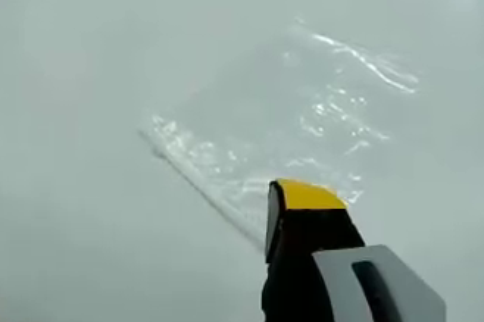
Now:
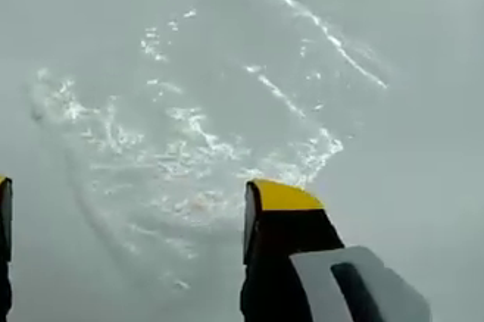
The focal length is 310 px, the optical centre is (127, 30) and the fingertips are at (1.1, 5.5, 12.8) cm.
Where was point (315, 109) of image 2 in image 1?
[361, 127]
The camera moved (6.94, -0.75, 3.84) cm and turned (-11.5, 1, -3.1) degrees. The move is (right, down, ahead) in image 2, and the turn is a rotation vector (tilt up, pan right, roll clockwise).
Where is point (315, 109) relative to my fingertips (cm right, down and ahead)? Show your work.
In image 1: (361, 127)
Lens distortion: too large to triangulate
Depth ≈ 16.7 cm
Right of the camera ≈ 12.0 cm
Down from the camera ≈ 5.0 cm
Offset = (right, down, depth) - fingertips = (12.0, 5.0, 16.7) - (1.1, 5.5, 12.8) = (10.9, -0.5, 3.9) cm
Between the fingers? no
